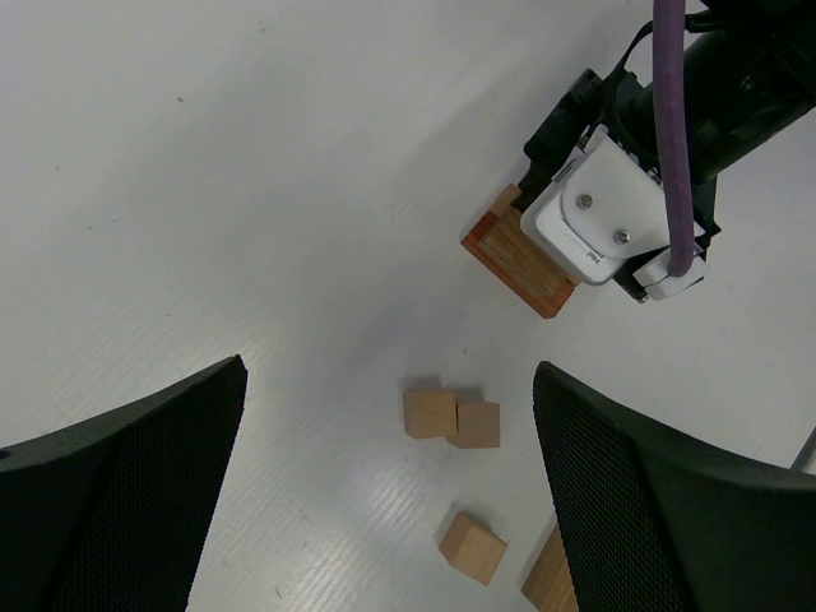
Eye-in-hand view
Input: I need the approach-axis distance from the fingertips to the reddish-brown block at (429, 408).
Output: Looks like 0.078 m.
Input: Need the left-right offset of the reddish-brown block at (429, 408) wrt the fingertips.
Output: About 0.020 m right.
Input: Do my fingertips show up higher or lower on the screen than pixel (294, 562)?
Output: The fingertips are higher in the picture.
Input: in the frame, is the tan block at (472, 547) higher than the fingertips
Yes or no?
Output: No.
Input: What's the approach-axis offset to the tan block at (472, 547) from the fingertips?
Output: About 0.006 m.
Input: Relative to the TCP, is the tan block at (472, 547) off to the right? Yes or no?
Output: yes
